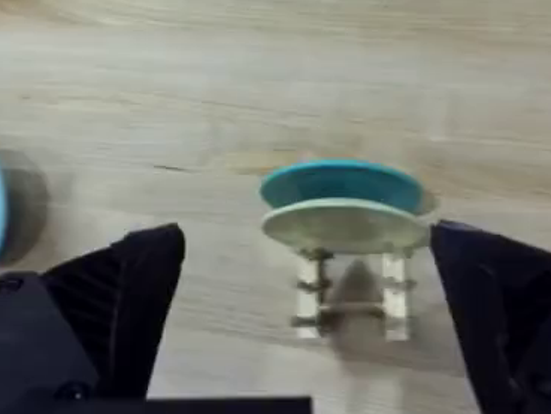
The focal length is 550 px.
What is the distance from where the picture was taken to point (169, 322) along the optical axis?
1.538 ft

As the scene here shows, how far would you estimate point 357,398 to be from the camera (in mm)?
418

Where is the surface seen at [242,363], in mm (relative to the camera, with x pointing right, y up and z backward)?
(-26, -127, -446)

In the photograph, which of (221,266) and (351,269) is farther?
(221,266)

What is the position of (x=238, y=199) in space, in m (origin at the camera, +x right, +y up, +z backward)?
(-0.032, 0.007, -0.474)

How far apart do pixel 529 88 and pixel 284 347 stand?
287 mm

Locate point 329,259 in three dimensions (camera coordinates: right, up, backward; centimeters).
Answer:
(4.4, -4.3, -44.4)

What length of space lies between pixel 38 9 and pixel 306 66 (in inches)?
11.60

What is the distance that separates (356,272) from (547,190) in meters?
0.161

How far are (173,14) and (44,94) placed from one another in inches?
5.94

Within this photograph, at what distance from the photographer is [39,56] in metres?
0.557

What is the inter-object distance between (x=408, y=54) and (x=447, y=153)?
0.094 m

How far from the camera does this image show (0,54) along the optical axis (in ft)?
1.870

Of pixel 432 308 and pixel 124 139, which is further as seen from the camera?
pixel 124 139

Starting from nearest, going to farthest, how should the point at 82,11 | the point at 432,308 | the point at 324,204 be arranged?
1. the point at 324,204
2. the point at 432,308
3. the point at 82,11

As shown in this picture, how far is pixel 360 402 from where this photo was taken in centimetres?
41.7

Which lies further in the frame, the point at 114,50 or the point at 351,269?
the point at 114,50

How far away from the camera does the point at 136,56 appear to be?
1.735ft

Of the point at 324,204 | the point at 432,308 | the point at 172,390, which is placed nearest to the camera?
the point at 324,204

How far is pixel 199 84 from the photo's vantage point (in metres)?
0.506

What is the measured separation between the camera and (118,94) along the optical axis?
1.722ft

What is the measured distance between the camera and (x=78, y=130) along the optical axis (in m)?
0.529

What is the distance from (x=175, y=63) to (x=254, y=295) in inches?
9.06
